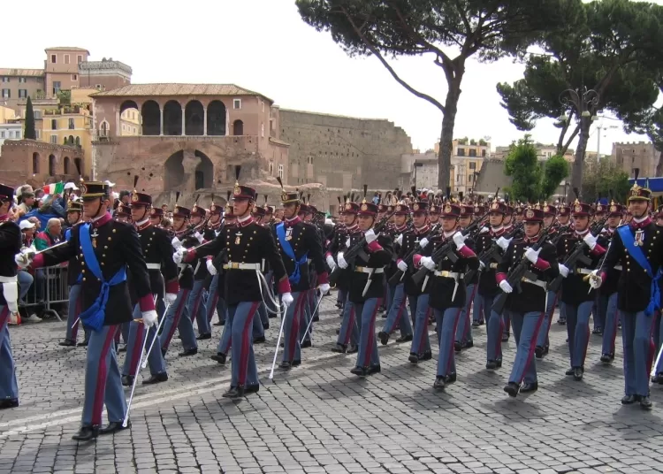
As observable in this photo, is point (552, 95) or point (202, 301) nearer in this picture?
point (202, 301)

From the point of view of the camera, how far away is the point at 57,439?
20.9ft

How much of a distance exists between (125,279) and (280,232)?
12.2 feet

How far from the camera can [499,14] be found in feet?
89.8

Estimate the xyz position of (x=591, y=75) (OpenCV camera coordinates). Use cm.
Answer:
(1075, -666, 3425)

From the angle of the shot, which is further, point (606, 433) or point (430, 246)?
point (430, 246)

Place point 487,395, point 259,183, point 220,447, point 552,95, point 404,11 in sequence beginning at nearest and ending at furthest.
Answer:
point 220,447, point 487,395, point 404,11, point 552,95, point 259,183

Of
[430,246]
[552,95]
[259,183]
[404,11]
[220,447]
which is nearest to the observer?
[220,447]

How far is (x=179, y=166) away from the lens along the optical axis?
218ft

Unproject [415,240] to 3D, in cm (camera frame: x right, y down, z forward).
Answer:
(119, 6, 1173)

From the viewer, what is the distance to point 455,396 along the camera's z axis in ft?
26.7

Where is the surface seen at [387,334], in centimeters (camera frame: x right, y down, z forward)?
(76, 131, 1116)

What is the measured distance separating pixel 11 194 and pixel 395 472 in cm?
414

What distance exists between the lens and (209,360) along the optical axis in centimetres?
992

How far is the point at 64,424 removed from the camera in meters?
6.81

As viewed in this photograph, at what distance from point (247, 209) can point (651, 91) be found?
30.7m

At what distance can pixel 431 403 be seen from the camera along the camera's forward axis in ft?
25.6

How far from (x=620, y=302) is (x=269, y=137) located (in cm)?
6085

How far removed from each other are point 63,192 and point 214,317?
3830 mm

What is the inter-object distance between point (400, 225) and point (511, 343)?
2.45m

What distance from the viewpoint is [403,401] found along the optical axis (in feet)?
25.8

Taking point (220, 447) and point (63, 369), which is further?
point (63, 369)

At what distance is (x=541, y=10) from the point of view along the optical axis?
88.3 ft
